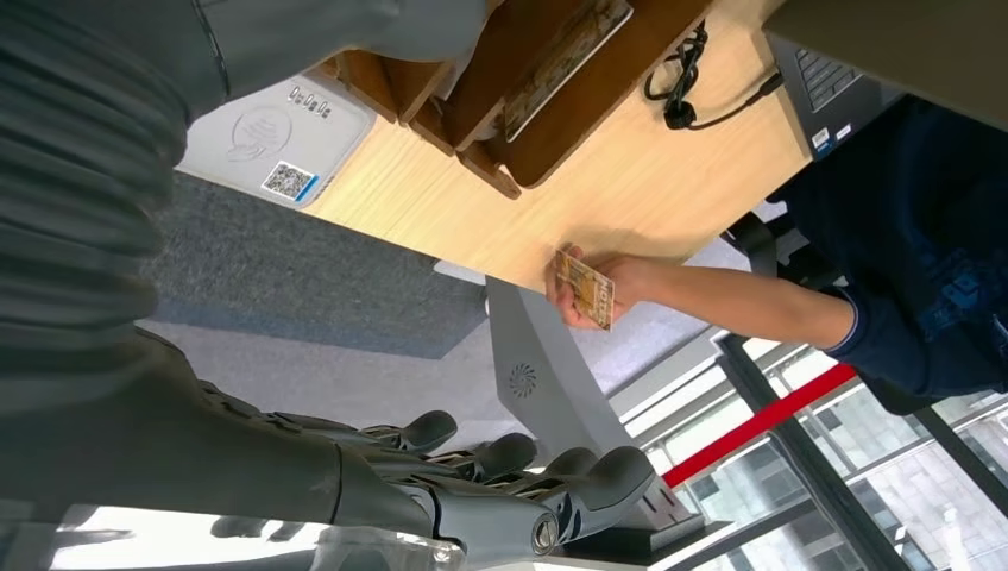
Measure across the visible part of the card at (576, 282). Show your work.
Real size ≈ 7.2 cm
Edges: (555, 267), (613, 308)
Size in the image = √((613 - 555)² + (308 - 267)²) = 71 px
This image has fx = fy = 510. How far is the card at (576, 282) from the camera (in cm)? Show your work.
Distance from the camera = focal length · real size / size in the image = 510 · 7.2 / 71 = 51.7 cm
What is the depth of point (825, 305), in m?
0.61
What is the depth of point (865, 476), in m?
2.88
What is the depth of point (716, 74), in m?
0.38
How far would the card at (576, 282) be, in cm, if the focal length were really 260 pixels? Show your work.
Distance from the camera = focal length · real size / size in the image = 260 · 7.2 / 71 = 26.4 cm
